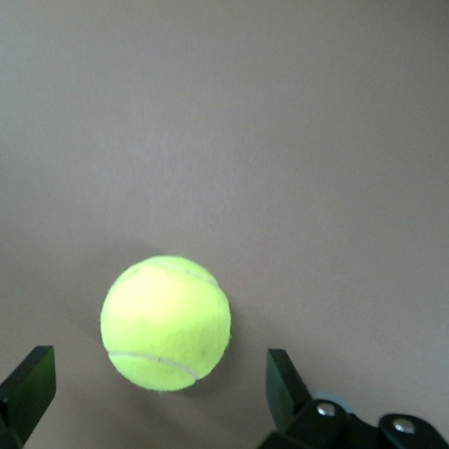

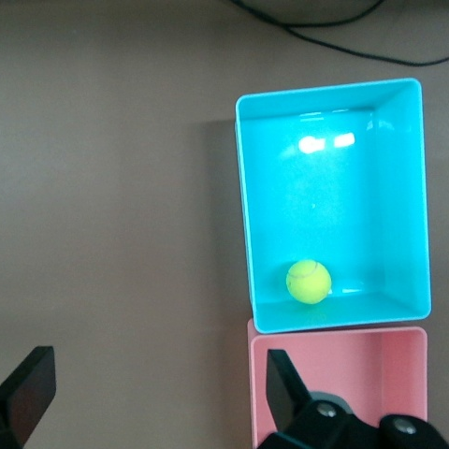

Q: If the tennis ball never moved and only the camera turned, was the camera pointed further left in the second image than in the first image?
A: yes
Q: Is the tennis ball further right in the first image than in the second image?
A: no
